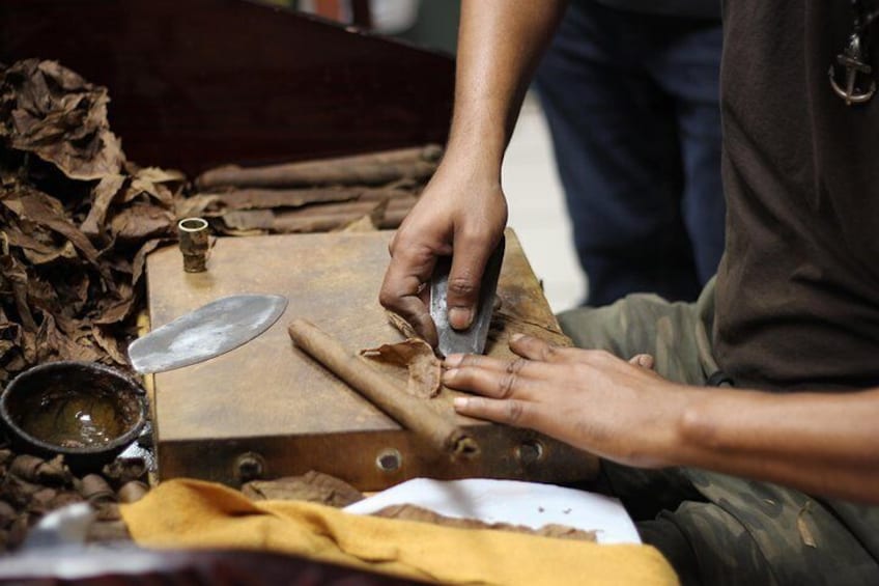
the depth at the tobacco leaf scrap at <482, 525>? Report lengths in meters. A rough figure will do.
About 1.1 m.

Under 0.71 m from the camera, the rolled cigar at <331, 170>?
No.

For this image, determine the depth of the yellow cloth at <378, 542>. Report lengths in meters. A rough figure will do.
About 1.1 m.

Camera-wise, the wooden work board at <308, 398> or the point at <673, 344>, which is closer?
The wooden work board at <308, 398>.

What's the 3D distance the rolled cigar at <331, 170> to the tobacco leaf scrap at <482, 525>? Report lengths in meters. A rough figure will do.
About 0.6 m.

